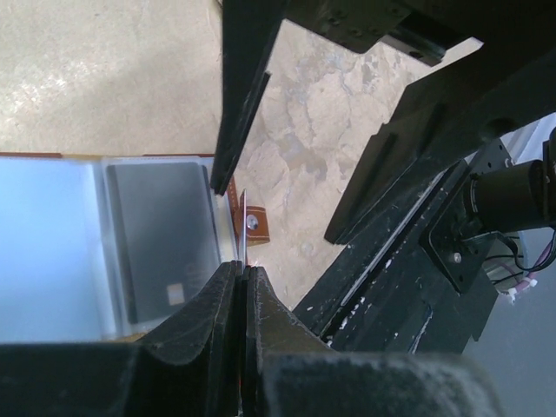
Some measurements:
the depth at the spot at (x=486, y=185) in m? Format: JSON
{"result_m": 0.359}
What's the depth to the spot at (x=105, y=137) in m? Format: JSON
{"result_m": 0.210}
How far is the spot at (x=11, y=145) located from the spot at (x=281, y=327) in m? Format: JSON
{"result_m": 0.179}
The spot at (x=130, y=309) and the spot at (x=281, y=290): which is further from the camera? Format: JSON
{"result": "spot at (x=281, y=290)"}
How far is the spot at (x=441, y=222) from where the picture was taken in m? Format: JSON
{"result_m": 0.349}
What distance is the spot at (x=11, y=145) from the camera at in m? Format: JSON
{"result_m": 0.183}
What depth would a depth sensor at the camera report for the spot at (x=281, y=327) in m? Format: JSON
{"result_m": 0.082}
